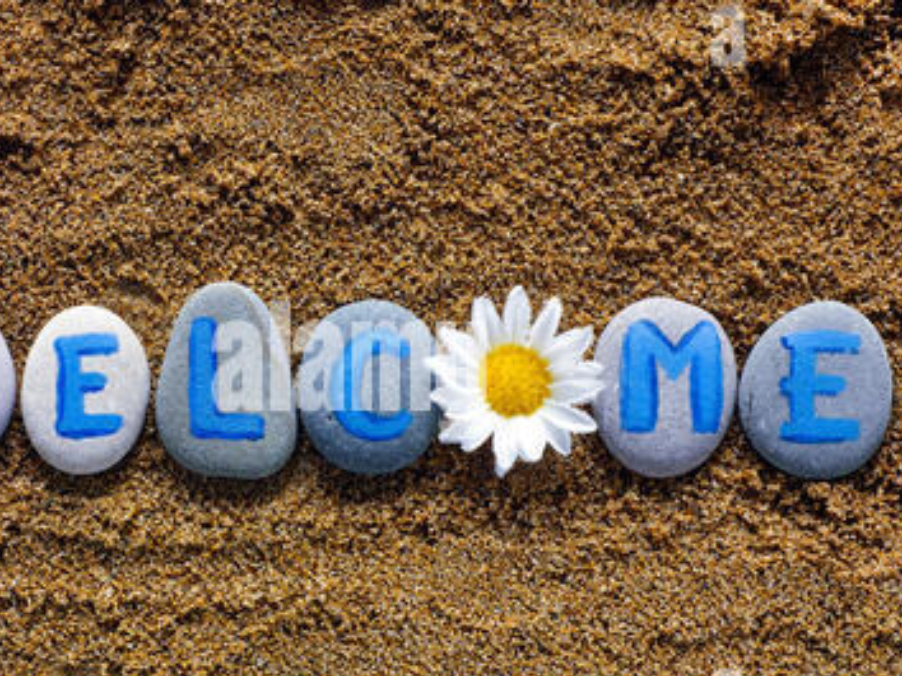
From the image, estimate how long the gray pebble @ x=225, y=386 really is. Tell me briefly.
0.047m or so.
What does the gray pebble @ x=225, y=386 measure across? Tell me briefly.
About 0.033m, judging by the image.
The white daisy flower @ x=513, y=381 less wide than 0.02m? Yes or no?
No.
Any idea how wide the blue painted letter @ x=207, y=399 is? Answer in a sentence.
I'd estimate 0.018m.
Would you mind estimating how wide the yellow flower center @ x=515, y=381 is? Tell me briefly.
About 0.015m, judging by the image.
